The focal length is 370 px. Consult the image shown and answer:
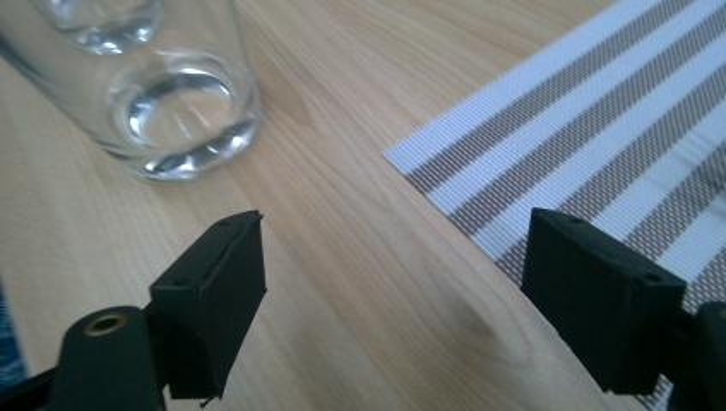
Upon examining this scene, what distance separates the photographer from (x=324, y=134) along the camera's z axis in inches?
6.24

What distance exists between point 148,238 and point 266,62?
10.0 centimetres

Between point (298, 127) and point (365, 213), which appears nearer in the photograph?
point (365, 213)

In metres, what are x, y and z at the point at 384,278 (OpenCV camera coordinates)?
(0.007, 0.025, 0.126)

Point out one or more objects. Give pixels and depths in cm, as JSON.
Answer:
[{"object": "striped placemat", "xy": [600, 129], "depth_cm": 15.8}]

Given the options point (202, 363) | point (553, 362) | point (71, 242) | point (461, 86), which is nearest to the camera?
point (202, 363)

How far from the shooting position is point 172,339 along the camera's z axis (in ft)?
0.211

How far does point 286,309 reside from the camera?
121 millimetres

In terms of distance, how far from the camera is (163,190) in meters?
0.145

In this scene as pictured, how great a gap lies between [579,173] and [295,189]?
0.368ft

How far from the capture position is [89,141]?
0.519ft

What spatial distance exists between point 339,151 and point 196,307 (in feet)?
0.331

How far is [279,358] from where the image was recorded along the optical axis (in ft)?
0.372

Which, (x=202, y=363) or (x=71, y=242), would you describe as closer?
(x=202, y=363)

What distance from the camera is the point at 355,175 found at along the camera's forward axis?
0.147 m

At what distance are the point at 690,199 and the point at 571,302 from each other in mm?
102

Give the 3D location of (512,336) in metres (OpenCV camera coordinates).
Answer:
(0.047, 0.041, 0.116)

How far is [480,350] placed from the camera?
114 mm
